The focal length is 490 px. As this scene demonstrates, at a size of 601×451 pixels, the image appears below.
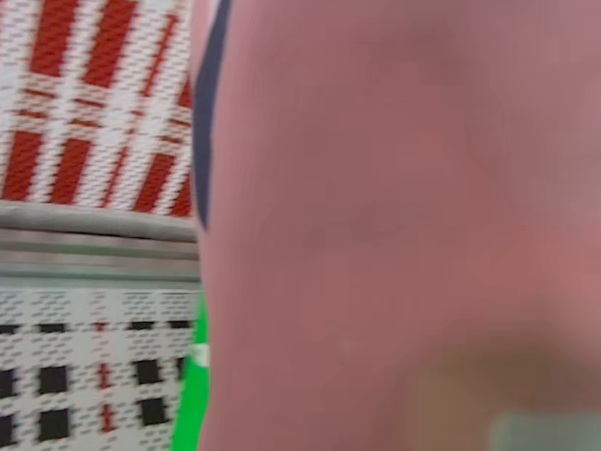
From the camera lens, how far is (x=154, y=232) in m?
0.46

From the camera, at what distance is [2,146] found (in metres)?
0.36

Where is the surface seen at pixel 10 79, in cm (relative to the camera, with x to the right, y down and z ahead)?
(-19.1, -9.1, 32.0)

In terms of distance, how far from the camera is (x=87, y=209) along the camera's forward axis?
0.42 meters

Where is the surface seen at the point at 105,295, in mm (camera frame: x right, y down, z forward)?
(-166, 54, 424)

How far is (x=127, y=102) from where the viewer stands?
14.40 inches

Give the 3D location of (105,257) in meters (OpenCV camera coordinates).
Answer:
(-0.167, 0.025, 0.428)

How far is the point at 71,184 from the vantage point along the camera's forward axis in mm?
404

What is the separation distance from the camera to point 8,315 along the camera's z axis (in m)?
0.38

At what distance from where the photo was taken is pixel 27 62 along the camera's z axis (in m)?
0.32

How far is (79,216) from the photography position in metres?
0.42

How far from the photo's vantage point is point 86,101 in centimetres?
35.3

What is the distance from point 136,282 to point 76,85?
173mm
